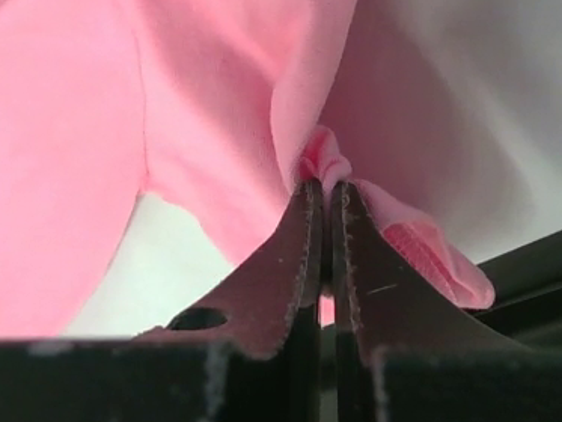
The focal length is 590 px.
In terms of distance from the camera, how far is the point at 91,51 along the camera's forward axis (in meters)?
0.225

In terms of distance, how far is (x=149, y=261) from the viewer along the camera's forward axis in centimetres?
28.4

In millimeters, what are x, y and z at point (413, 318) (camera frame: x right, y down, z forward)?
(17, 14, 76)

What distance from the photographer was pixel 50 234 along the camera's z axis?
31.0 cm

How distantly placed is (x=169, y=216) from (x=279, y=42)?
0.108m

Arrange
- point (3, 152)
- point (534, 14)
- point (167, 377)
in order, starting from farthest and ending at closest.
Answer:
point (3, 152) → point (534, 14) → point (167, 377)

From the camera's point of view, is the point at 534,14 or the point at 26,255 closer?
the point at 534,14

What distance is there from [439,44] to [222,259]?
134 millimetres

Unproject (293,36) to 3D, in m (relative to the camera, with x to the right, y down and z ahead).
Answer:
(0.004, -0.051, 0.172)

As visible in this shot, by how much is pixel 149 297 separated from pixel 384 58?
180 mm

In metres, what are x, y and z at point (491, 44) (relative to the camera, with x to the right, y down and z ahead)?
(0.059, -0.047, 0.160)

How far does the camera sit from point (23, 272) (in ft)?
1.130

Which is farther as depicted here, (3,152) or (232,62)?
(3,152)

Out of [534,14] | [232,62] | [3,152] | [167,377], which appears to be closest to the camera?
[167,377]

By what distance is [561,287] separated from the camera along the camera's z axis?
188 millimetres

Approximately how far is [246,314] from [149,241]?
0.675 ft

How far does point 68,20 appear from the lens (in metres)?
0.220

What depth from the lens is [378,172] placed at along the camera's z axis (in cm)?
19.8

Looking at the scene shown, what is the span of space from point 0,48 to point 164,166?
85 mm

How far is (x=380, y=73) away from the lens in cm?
18.0

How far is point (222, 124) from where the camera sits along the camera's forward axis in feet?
0.651

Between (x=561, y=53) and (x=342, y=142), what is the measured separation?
74mm
